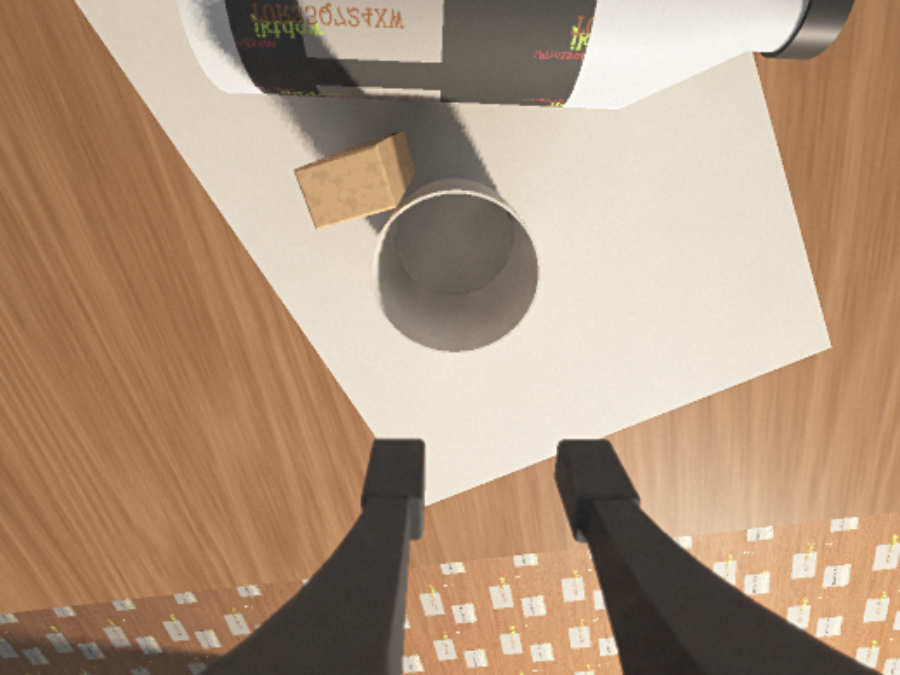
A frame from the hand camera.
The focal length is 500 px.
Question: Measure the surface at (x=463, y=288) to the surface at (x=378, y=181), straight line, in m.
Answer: 0.11 m

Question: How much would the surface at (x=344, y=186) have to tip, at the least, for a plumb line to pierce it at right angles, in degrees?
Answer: 0°

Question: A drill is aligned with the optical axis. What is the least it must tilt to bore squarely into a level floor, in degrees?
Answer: 25°

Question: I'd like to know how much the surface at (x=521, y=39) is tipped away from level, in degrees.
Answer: 27°

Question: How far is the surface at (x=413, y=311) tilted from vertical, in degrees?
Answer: 3°

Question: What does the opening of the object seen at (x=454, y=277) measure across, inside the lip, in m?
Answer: 0.06 m

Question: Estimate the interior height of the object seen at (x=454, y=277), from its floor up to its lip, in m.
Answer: 0.06 m

